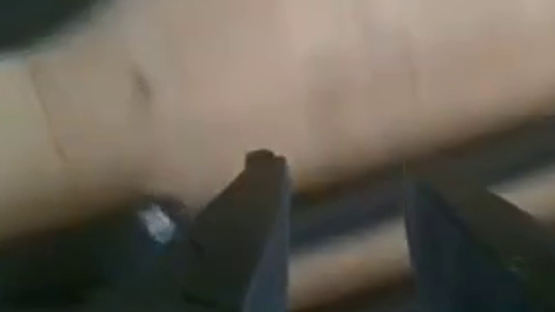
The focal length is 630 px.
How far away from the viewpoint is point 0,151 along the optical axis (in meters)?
0.232

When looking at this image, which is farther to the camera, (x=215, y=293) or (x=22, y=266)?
(x=22, y=266)

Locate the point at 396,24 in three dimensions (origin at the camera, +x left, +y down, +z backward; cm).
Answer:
(-4.8, -5.4, -25.4)

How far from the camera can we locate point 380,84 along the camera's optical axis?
0.862 ft

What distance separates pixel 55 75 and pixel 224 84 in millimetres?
62

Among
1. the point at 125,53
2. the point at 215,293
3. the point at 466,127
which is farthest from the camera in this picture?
the point at 466,127

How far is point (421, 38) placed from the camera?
0.259 meters

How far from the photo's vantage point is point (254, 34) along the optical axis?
0.239 metres

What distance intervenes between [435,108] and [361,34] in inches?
1.95

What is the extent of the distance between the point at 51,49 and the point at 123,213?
67mm

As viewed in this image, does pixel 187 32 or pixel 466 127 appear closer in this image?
pixel 187 32

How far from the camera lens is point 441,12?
25.7 cm

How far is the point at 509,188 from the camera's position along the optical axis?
0.281 m

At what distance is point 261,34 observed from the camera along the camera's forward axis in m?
0.239

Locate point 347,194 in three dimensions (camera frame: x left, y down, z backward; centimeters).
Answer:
(-2.9, 1.5, -27.0)

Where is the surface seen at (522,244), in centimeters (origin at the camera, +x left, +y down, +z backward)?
(-2.9, 1.0, -7.5)

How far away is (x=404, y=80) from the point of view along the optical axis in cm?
26.5

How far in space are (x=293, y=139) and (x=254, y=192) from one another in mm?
170

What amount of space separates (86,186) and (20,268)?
1.46 inches

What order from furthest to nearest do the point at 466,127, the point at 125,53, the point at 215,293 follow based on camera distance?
the point at 466,127, the point at 125,53, the point at 215,293

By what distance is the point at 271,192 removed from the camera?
0.092m
